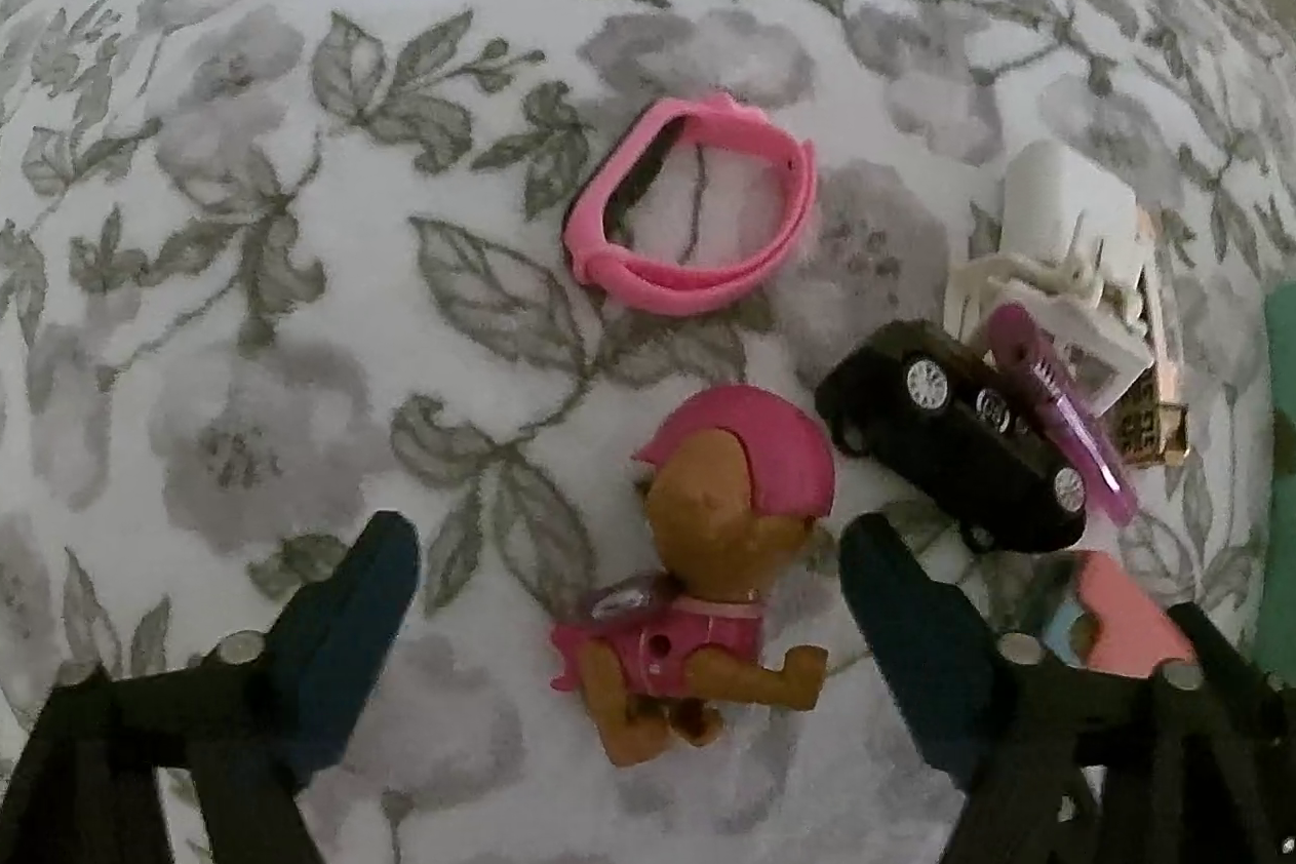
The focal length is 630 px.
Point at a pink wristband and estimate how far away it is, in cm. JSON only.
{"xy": [715, 122], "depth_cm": 15.2}
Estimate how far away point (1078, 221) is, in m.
0.115
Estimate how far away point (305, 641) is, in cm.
6.8
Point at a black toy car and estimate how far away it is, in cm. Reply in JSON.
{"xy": [914, 400], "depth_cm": 11.3}
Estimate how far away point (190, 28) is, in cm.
17.6
